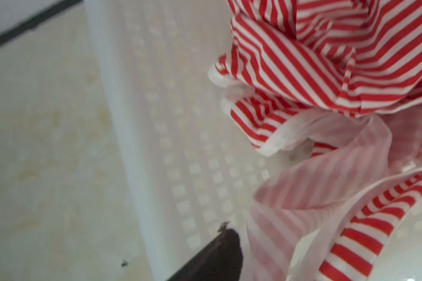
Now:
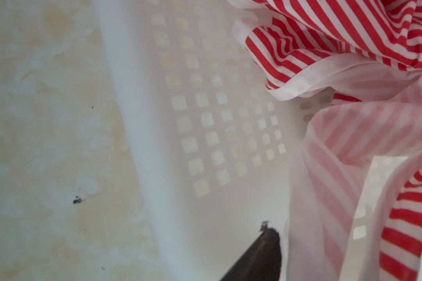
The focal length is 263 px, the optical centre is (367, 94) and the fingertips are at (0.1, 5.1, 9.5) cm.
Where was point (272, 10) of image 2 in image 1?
[246, 84]
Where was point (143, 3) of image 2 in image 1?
[147, 102]
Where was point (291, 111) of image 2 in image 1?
[281, 163]
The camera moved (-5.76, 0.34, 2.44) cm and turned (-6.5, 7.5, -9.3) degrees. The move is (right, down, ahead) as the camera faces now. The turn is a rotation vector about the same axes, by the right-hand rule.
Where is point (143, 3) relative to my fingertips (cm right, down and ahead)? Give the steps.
Match in image 1: (147, 102)
Lens distortion: small
With the camera's turn undone = (147, 102) rotated by (6.5, -7.5, 9.3) degrees = (82, 27)
Shift in x = 82 - 143 = -61 px
Pixels from centre = 82 - 367 = -285 px
Depth = (focal length * move right - pixels from centre * move ahead) / shift = (263 * (-5.76) - (-285) * 2.44) / (-61) = (-1514.88 - (-695.4)) / (-61) = -819.48 / (-61) = 13.4 cm
Right of the camera ≈ -11.4 cm
Down from the camera ≈ -4.3 cm
From the fingertips = (right, down, depth) - fingertips = (-11.4, -4.3, 13.4) - (0.1, 5.1, 9.5) = (-11.5, -9.4, 3.9) cm
Between the fingers? no
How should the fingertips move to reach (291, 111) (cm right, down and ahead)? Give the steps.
Match in image 1: (281, 163)
Lens distortion: small
With the camera's turn undone = (281, 163) rotated by (6.5, -7.5, 9.3) degrees = (235, 117)
Shift in x = 235 - 291 = -56 px
Pixels from centre = 235 - 367 = -132 px
Depth = (focal length * move right - pixels from centre * move ahead) / shift = (263 * (-5.76) - (-132) * 2.44) / (-56) = (-1514.88 - (-322.08)) / (-56) = -1192.8 / (-56) = 21.3 cm
Right of the camera = (x - centre x) * depth / focal length = (291 - 367) * 21.3 / 263 = -6.2 cm
Down from the camera = (y - centre y) * depth / focal length = (111 - 94) * 21.3 / 263 = 1.4 cm
From the fingertips = (right, down, depth) - fingertips = (-6.2, 1.4, 21.3) - (0.1, 5.1, 9.5) = (-6.3, -3.7, 11.8) cm
Between the fingers? no
